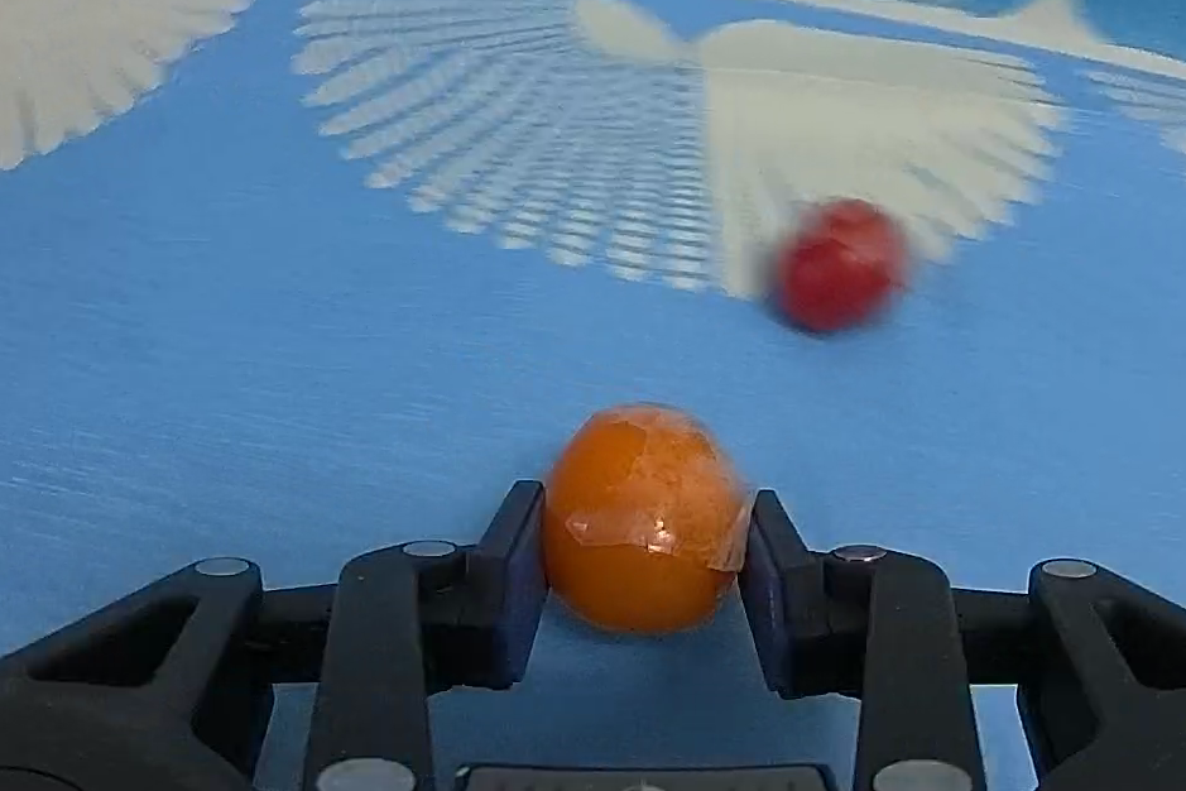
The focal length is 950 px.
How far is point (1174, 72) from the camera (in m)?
0.349
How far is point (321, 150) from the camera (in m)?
0.266
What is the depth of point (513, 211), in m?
0.251
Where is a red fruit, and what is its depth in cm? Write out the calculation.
Location: (846, 258)
Edges: (788, 318), (889, 217)
Apparent size = √((889 - 788)² + (318 - 217)²) = 143 px
Real size ≈ 3.4 cm
Depth = focal length · real size / apparent size = 950 · 3.4 / 143 = 22.6 cm
